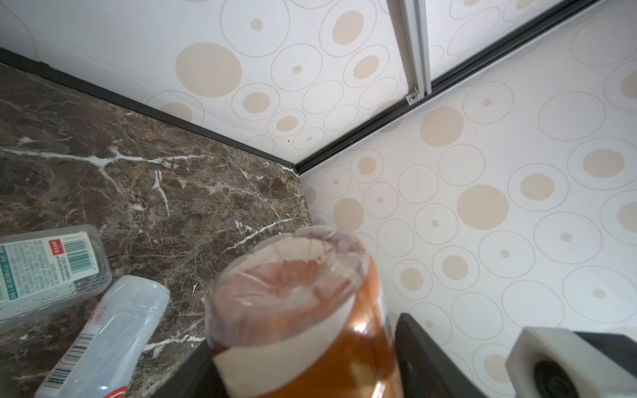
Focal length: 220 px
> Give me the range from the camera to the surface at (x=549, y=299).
19.3 inches
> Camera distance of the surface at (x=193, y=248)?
13.3 inches
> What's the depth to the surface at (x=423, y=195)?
24.5 inches
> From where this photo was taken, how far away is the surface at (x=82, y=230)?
7.8 inches
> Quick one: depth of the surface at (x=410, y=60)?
20.1 inches
